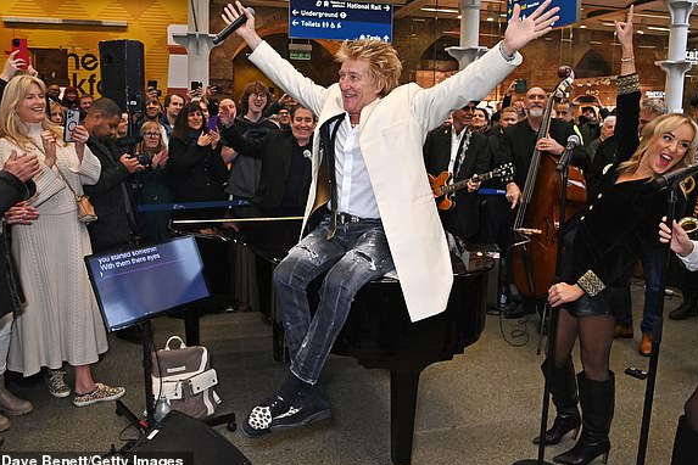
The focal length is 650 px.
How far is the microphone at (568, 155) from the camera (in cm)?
317.6
